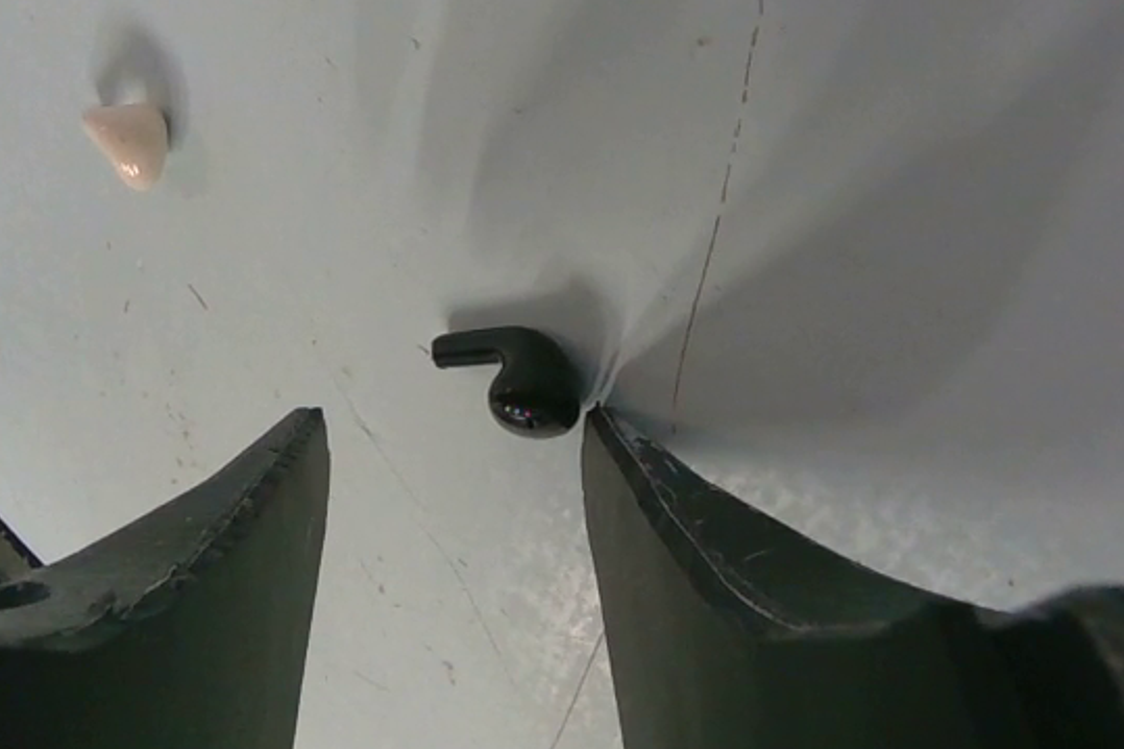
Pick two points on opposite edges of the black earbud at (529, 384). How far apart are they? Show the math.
Physical span ≈ 2.4 cm
Edges: (471, 331), (574, 425)
Span in the image = sqrt((574 - 471)^2 + (425 - 331)^2) = 139 px
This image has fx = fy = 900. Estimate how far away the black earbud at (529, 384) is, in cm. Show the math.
Distance from the camera = focal length * physical span / span in the image = 900 * 2.4 / 139 = 15.5 cm
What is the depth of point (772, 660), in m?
0.06
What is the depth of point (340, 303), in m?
0.18
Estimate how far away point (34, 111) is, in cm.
22.8
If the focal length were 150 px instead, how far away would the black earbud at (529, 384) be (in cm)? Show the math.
Distance from the camera = focal length * physical span / span in the image = 150 * 2.4 / 139 = 2.6 cm
